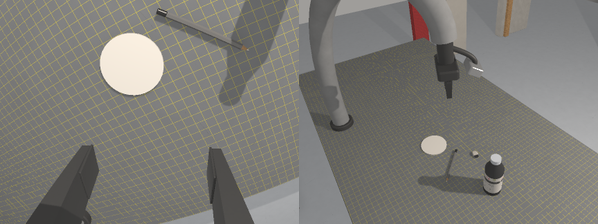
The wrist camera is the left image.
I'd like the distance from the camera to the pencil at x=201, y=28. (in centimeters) About 32.3 cm.
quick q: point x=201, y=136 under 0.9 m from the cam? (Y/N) Y.
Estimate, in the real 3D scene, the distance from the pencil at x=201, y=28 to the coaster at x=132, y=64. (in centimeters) About 11.1 cm.
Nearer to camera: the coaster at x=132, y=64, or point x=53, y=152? The coaster at x=132, y=64.
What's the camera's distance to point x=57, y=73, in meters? About 0.391 m.
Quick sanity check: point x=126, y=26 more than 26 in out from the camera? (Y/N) N.
